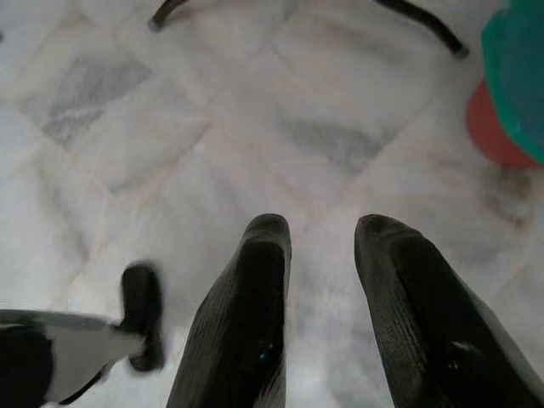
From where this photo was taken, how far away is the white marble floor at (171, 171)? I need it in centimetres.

Roughly 69.0 cm.

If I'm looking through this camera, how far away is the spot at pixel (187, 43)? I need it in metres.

Roughly 0.740 m.

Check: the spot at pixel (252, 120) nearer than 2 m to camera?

Yes.

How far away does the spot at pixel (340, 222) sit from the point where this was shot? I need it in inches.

Roughly 25.5 in.

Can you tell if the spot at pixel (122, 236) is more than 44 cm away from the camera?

Yes.

